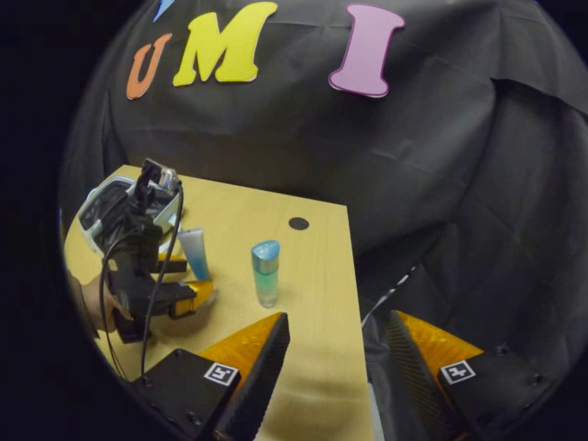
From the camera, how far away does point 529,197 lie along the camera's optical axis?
0.448 m

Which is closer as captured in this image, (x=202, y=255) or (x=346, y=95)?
(x=202, y=255)

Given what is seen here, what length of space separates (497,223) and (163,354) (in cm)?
94.8

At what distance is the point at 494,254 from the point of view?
57.4 centimetres

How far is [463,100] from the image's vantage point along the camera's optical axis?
55.1 cm

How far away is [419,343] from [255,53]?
0.781 meters

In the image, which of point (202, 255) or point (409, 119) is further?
point (409, 119)

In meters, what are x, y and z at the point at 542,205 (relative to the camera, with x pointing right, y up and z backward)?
(0.665, 0.058, -0.398)

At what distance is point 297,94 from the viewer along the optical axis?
600 millimetres

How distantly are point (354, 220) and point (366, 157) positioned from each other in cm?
26.8

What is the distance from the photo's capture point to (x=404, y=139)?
2.148 ft

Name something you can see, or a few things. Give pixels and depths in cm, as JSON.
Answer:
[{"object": "tube", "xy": [194, 250], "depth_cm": 39.6}]

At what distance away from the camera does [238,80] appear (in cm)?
59.3

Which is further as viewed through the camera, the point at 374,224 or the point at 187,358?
the point at 374,224

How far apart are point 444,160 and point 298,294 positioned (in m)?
0.662

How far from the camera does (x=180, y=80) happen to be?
616 mm

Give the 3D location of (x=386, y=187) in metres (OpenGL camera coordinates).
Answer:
(0.305, 0.127, -0.760)

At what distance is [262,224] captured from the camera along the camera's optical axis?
25.92 inches
